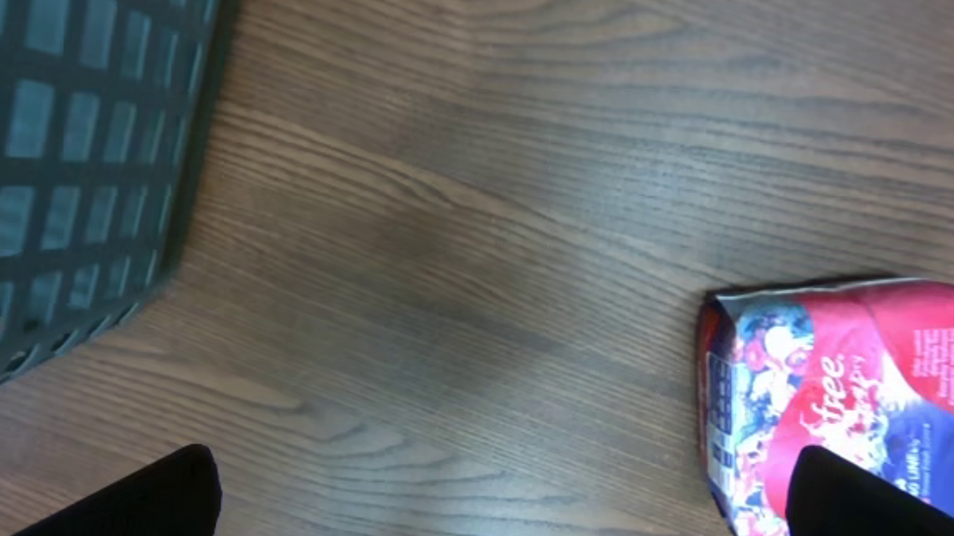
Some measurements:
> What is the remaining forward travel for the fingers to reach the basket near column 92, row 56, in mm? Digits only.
145
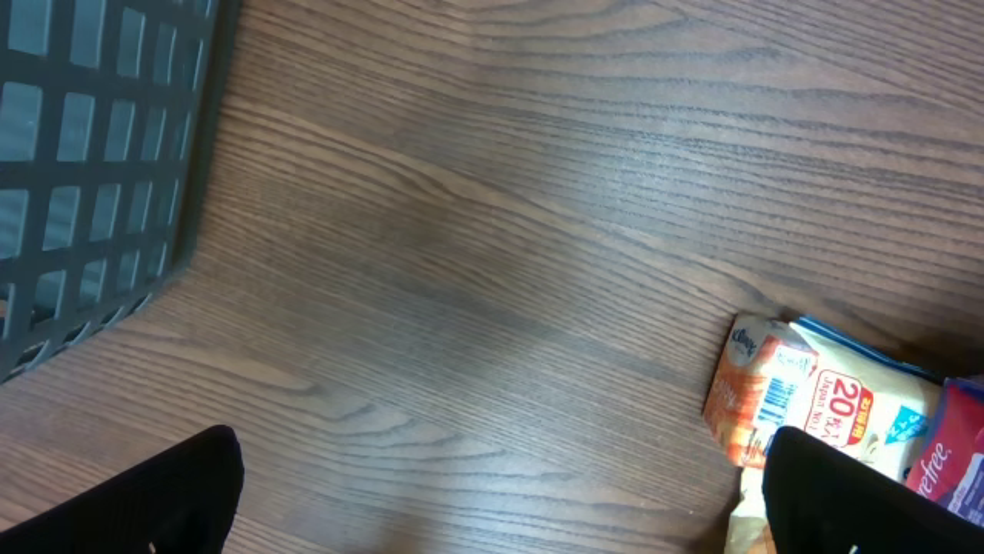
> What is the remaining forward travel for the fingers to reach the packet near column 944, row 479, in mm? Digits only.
108
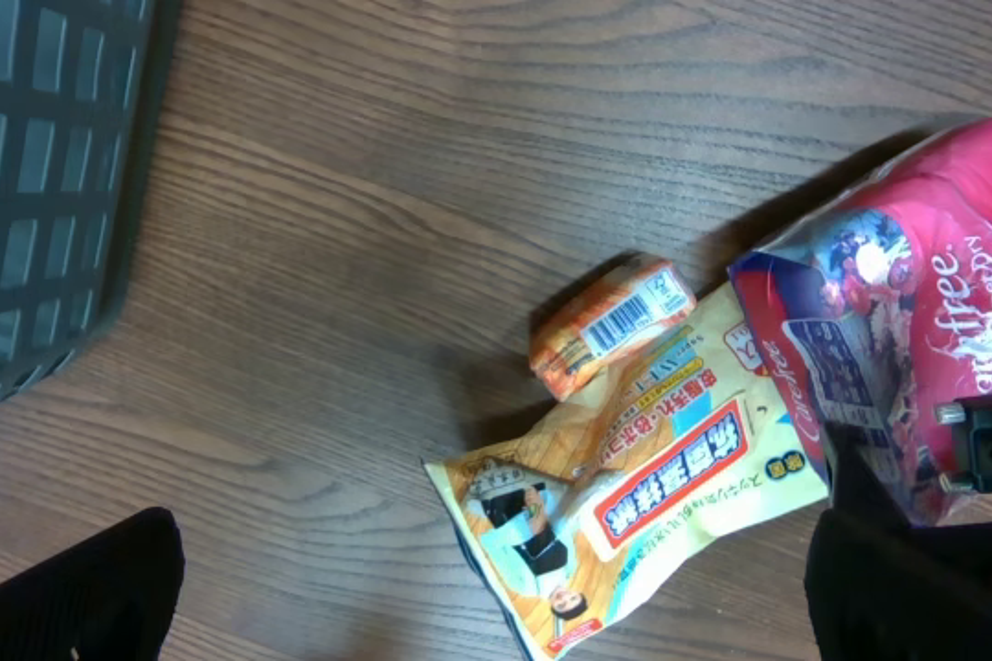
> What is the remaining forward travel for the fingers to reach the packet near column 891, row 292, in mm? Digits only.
130
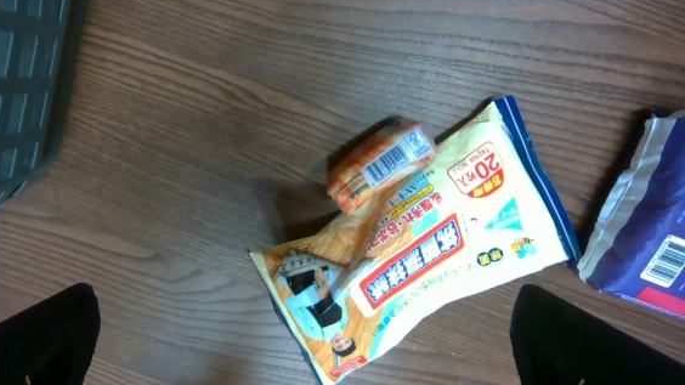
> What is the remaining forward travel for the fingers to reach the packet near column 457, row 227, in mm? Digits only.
164
